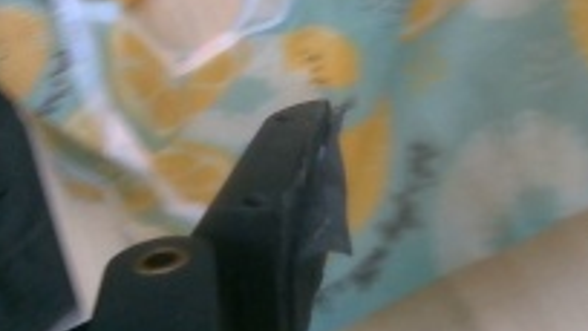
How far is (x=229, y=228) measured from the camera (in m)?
0.075

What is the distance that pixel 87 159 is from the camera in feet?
0.662

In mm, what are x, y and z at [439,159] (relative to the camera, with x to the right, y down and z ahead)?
(36, -1, 154)

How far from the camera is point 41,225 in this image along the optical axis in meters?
0.287

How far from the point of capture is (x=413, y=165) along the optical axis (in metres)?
0.155

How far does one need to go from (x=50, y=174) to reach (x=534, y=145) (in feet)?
0.492

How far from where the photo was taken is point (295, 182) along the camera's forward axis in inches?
3.14

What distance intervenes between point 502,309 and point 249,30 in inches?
4.54

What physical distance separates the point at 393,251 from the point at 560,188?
4.4cm

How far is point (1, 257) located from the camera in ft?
0.917

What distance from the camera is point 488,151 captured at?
152 millimetres

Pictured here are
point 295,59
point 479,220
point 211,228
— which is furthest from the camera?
point 295,59

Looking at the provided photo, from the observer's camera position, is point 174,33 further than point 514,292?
Yes

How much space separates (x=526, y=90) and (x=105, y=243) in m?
0.131

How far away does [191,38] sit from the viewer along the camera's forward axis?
0.216m

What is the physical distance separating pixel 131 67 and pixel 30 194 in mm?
116

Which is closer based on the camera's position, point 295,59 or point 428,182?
point 428,182

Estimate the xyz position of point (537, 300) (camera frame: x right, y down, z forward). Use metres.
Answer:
(0.067, 0.038, 0.168)

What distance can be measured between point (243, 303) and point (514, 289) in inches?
4.61

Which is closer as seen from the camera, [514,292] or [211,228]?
[211,228]

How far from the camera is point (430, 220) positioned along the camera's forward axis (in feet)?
0.508

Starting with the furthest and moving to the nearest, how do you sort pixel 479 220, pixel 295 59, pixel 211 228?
pixel 295 59
pixel 479 220
pixel 211 228

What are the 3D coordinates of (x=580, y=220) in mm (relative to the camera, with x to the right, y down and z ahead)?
(83, 17, 173)
